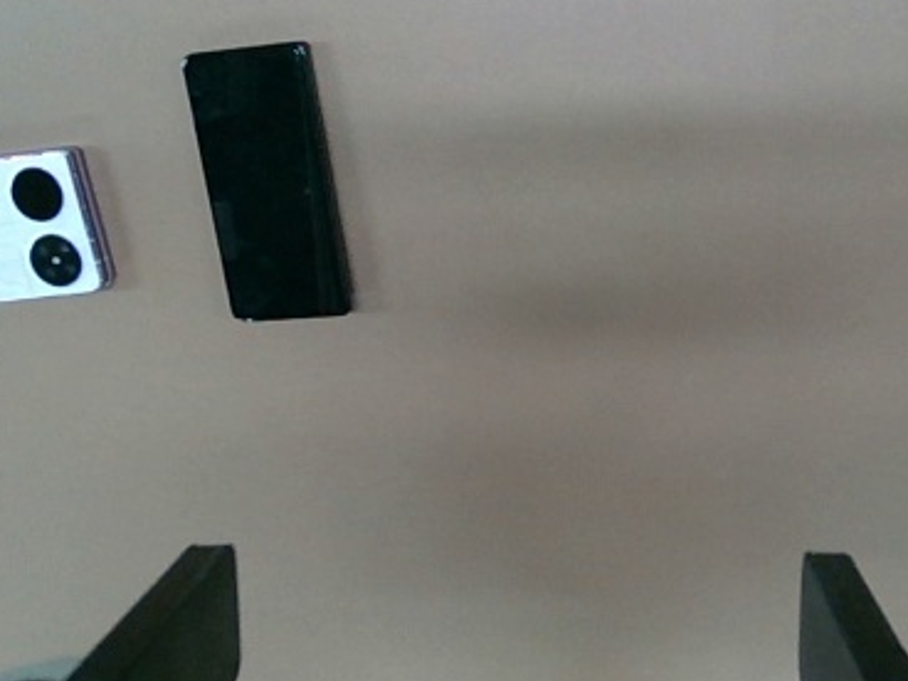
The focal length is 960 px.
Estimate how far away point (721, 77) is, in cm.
50.9
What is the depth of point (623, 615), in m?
0.60
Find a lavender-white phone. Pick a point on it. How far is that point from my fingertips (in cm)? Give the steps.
Where the fingertips would meet: pixel (522, 572), depth ≈ 16.4 cm
Lavender-white phone: pixel (33, 225), depth ≈ 55.1 cm
Ahead = object depth − fingertip depth = 55.1 − 16.4 = 38.7 cm
Right of the fingertips ≈ -30.8 cm
Down from the fingertips ≈ -5.3 cm
Total distance = √(ahead² + right² + down²) = √(38.7² + (-30.8)² + (-5.3)²) = 49.7 cm
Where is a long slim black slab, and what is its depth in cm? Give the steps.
Location: (267, 183)
Edges: (244, 47), (294, 316)
Size in the image = √((294 − 244)² + (316 − 47)²) = 274 px
Physical size ≈ 15.5 cm
Distance from the camera = focal length × physical size / size in the image = 960 × 15.5 / 274 = 54.3 cm
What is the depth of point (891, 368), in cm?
54.4
